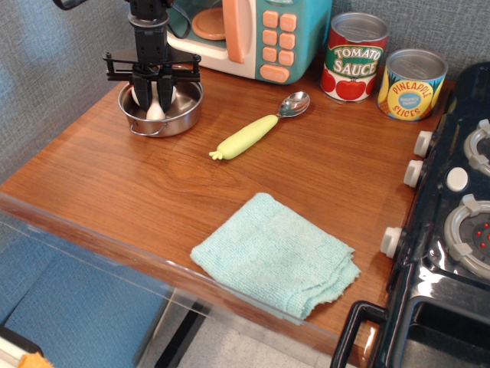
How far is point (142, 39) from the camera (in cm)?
47.0
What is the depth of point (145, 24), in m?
0.452
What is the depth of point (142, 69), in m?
0.507
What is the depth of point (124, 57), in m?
0.492
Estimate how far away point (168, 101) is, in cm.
52.4
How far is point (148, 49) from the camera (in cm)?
47.8
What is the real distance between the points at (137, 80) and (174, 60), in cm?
4.6
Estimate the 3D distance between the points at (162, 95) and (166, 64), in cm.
3.3
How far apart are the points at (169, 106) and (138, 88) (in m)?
0.040
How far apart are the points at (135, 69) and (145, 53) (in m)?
0.027
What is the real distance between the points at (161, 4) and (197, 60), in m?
0.070
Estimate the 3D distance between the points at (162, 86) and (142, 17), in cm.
7.8
